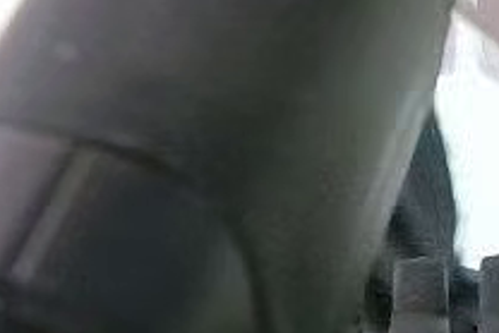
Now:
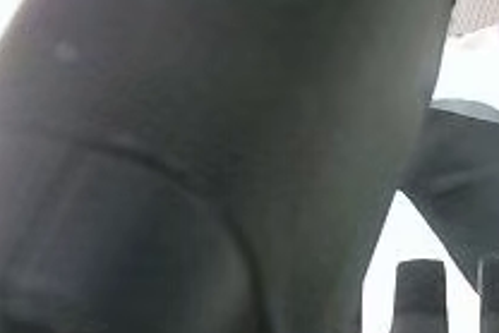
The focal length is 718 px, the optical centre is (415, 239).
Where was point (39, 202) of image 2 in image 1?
on the gripper
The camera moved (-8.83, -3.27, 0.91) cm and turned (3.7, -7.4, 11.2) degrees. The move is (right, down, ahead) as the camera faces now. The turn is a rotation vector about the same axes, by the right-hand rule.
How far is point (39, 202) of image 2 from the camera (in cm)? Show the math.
In image 1: it moves with the camera, so can't triangulate
Estimated depth ~ 4.8 cm
